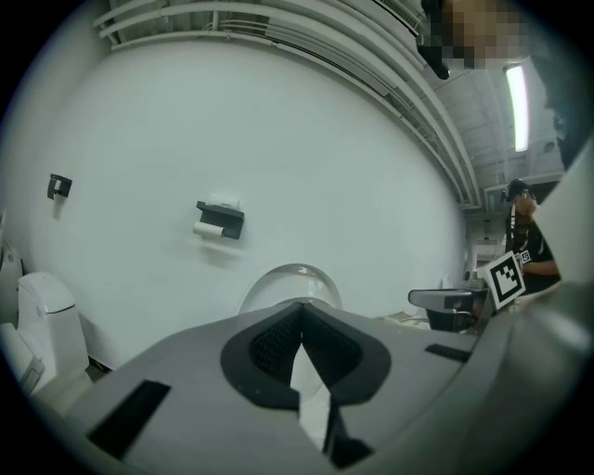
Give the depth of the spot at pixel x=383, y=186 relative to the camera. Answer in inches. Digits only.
34.7

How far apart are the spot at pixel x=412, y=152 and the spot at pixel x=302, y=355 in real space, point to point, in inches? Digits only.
77.6

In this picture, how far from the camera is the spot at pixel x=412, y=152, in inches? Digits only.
45.6

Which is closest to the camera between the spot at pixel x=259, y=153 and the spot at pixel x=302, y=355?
spot at pixel x=302, y=355

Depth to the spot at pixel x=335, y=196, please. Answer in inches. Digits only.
28.1

